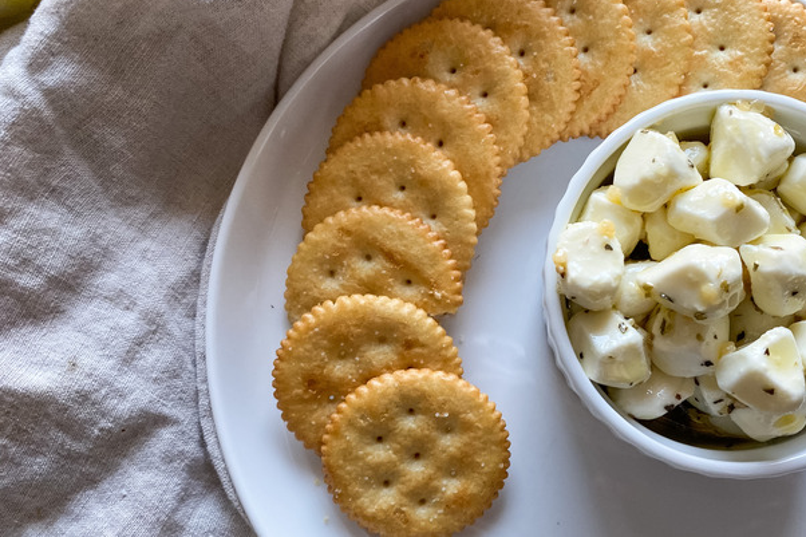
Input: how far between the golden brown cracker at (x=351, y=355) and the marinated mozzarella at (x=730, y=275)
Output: about 10.1 cm
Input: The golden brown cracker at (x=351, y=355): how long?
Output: about 4.4 cm
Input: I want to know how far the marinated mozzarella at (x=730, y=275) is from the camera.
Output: about 31.2 cm
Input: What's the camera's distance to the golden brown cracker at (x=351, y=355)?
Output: about 35.1 cm
